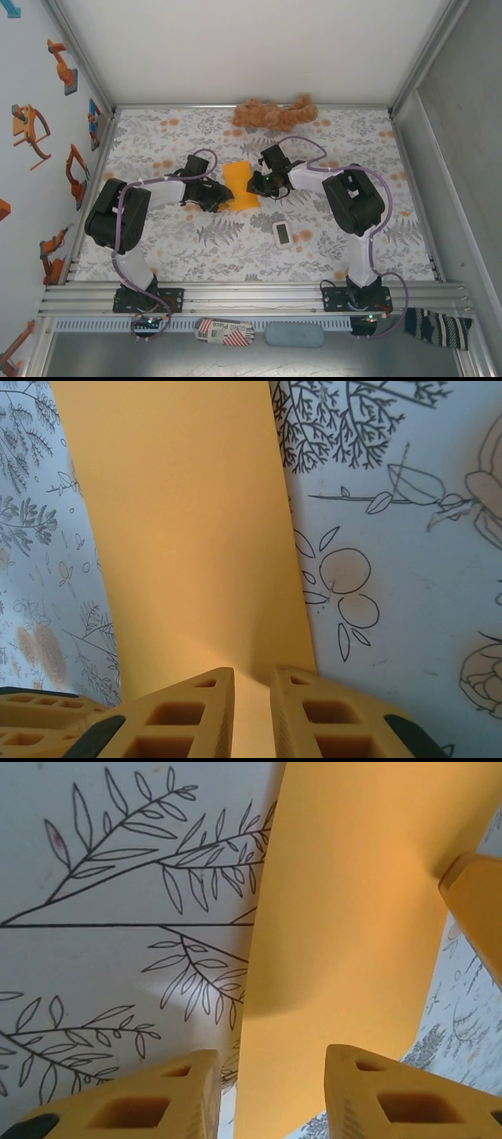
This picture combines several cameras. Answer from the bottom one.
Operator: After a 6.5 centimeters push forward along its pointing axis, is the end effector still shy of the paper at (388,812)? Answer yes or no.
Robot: No.
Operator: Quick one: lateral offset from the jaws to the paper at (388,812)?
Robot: 2.7 centimeters right.
